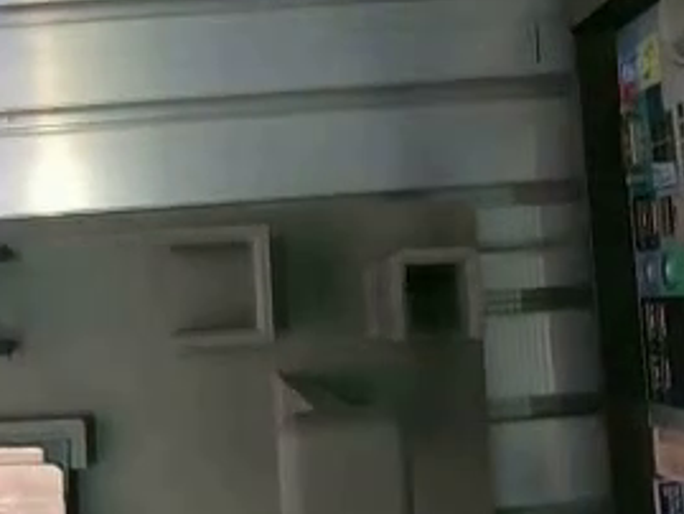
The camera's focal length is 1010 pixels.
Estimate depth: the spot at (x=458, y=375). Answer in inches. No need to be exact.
15

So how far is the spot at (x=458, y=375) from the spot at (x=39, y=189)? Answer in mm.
167

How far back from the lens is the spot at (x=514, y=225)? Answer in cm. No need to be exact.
38

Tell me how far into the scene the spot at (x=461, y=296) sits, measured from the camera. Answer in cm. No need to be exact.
34

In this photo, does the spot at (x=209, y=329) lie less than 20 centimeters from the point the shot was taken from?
Nope

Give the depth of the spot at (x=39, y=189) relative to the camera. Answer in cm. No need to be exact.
36

